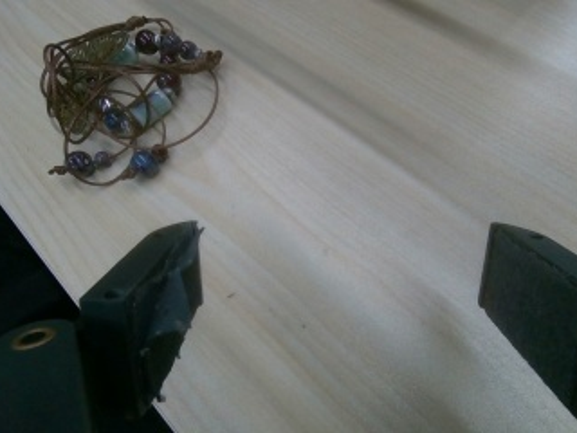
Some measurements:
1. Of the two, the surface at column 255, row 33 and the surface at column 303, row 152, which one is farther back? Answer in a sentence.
It's the surface at column 255, row 33.
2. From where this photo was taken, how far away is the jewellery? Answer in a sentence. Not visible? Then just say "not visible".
The jewellery sits about 0.169 m away.
